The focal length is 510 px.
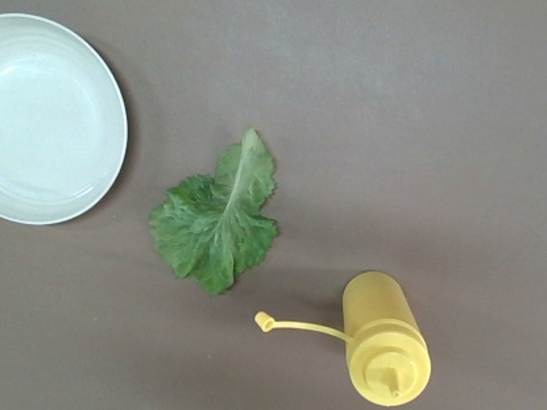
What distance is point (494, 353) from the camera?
0.52 m

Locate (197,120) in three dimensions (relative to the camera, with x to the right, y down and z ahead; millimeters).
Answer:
(-75, -83, 521)

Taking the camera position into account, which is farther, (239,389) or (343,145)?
(239,389)

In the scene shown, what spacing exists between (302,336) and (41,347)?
0.958 feet

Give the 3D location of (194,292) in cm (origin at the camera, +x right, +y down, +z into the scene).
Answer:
(-8.4, 9.4, 54.7)

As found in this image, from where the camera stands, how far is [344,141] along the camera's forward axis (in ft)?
1.67

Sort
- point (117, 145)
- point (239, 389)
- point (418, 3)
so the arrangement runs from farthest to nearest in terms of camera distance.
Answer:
point (239, 389), point (117, 145), point (418, 3)

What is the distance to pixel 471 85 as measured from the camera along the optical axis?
0.49 metres

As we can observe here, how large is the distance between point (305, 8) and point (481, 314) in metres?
0.35

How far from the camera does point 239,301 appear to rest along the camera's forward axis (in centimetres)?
54.3

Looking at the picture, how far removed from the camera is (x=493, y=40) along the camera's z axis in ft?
1.57

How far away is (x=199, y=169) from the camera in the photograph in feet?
1.73

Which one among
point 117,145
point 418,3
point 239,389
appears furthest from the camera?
point 239,389

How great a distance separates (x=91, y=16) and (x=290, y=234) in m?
0.29

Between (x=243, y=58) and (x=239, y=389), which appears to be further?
(x=239, y=389)

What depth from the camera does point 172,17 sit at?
0.51m

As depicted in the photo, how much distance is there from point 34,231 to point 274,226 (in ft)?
0.84

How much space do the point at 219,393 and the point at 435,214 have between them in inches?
12.06

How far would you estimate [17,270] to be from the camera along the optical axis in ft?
1.85

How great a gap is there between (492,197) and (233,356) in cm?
32.0

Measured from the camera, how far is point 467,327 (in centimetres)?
52.0

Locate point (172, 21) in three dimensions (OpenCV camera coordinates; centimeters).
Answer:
(-9.6, -17.5, 51.0)

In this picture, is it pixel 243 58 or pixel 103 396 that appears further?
pixel 103 396
